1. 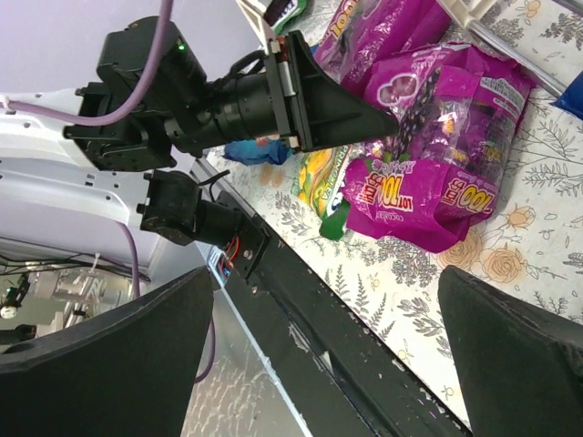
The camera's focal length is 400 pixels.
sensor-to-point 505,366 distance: 8.8 centimetres.
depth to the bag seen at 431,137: 29.1 centimetres.
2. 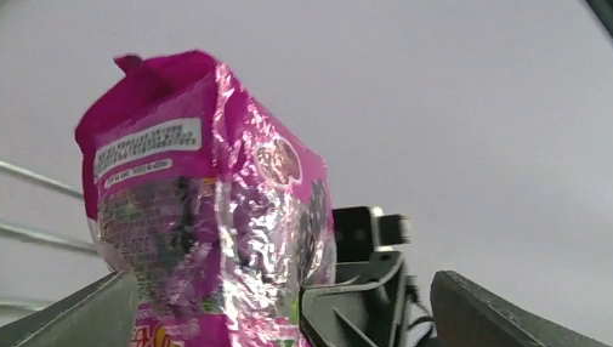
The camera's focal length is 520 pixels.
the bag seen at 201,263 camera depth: 17.9 centimetres.
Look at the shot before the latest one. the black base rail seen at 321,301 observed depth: 43.2 centimetres.
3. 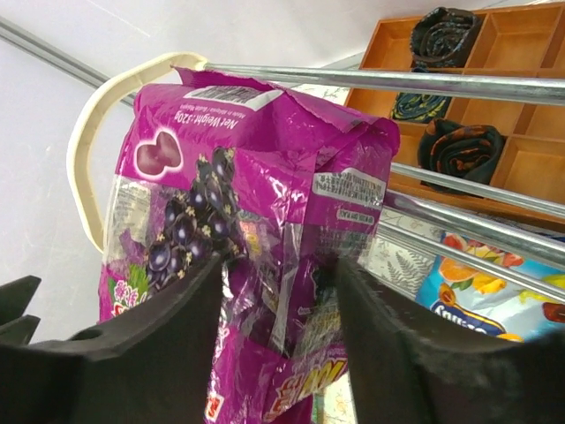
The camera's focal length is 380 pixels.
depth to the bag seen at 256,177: 13.9 centimetres.
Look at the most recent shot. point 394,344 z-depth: 6.5 centimetres.
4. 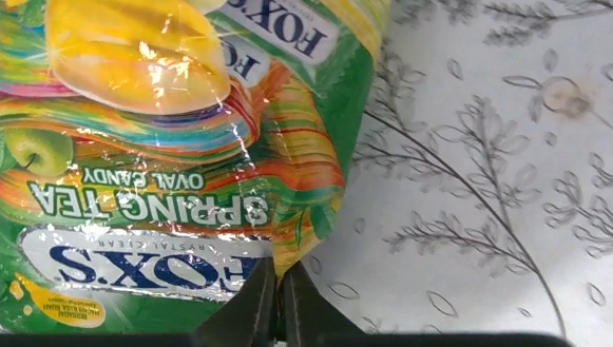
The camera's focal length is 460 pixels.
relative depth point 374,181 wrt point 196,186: 2.0 centimetres.
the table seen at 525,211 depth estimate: 13.2 centimetres.
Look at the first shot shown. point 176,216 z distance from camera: 52.9 centimetres.
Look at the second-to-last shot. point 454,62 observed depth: 50.6 centimetres.
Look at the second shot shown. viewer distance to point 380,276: 31.5 centimetres.
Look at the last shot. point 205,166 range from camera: 12.0 centimetres.
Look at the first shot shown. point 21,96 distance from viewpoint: 38.9 centimetres.
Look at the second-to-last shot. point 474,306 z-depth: 39.2 centimetres.
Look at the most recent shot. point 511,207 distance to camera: 13.3 centimetres.
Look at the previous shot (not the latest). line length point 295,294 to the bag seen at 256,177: 4.4 centimetres.
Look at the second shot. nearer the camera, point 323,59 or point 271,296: Point 271,296.
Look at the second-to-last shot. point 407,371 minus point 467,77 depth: -11.1 centimetres.
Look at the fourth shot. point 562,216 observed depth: 13.0 centimetres.
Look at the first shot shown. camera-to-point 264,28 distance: 33.2 centimetres.
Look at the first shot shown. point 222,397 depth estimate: 53.0 centimetres.
